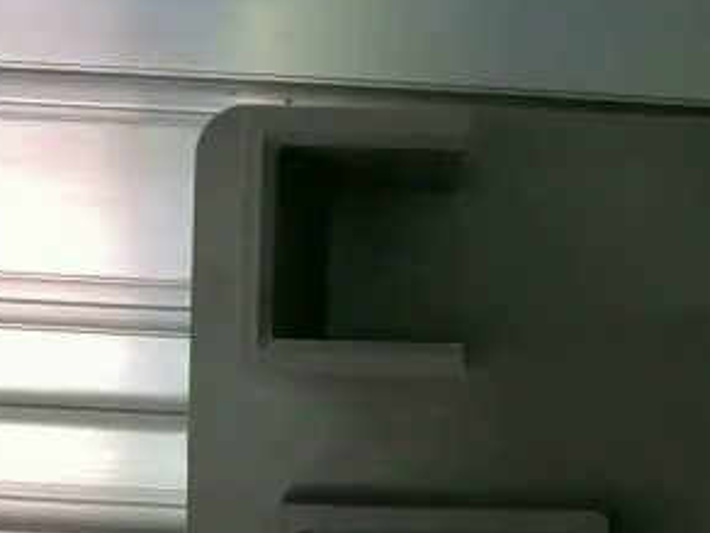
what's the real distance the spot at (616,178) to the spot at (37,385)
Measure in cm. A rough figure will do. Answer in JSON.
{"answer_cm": 12}
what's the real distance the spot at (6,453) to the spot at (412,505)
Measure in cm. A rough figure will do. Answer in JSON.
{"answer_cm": 8}
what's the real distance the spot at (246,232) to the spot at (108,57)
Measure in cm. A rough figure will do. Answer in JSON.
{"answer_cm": 7}
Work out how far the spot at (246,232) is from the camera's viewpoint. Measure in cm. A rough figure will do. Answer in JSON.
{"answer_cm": 14}
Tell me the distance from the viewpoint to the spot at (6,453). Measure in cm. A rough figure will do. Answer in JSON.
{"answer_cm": 18}
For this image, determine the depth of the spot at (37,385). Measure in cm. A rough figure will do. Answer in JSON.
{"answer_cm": 18}
